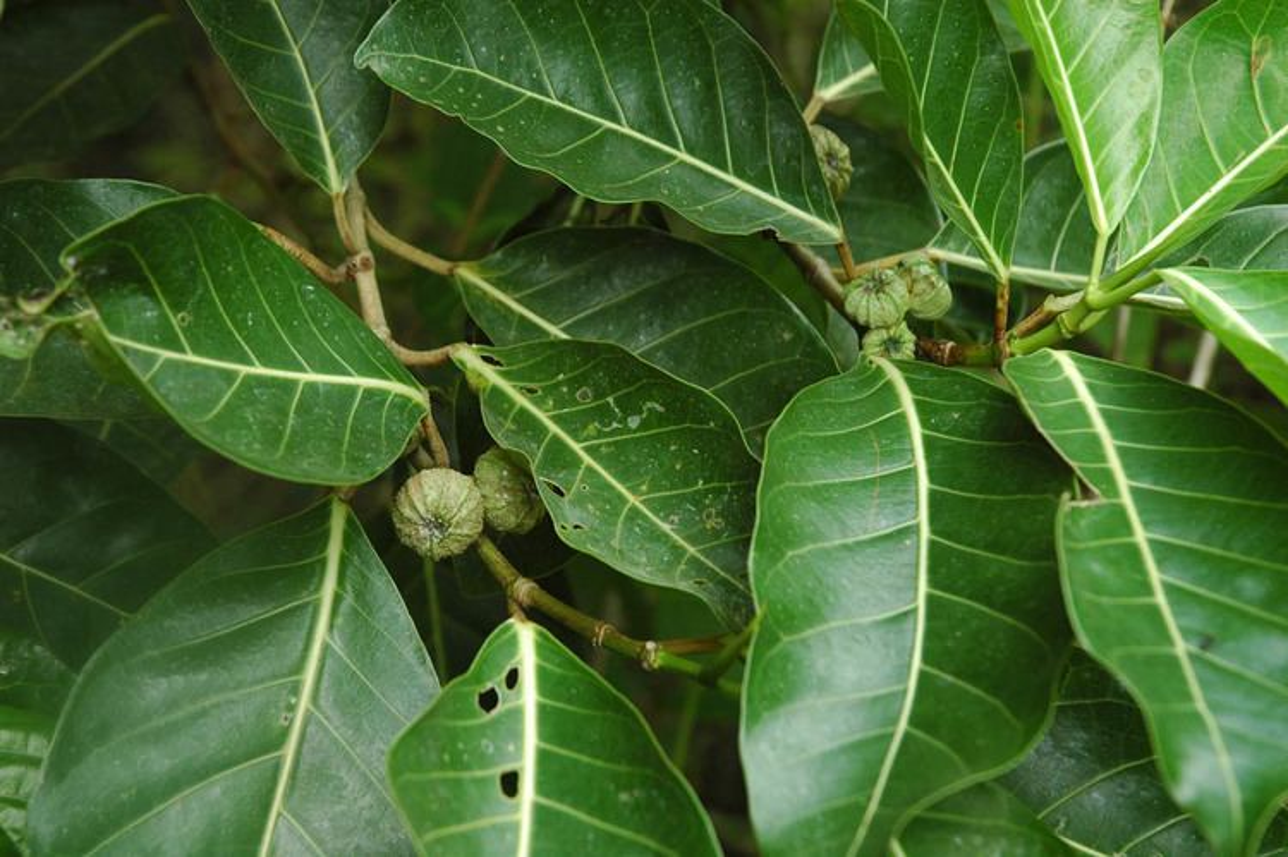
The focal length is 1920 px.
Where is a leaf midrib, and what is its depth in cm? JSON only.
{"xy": [1153, 577], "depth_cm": 37.7}
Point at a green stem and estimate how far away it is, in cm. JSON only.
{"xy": [584, 622], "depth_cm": 43.0}
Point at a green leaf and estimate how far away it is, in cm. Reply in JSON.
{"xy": [653, 311], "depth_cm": 48.0}
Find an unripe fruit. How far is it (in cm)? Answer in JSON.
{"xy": [438, 514], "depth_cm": 43.7}
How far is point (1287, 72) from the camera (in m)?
0.445
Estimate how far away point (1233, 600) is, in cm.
37.6
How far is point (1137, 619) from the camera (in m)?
0.369
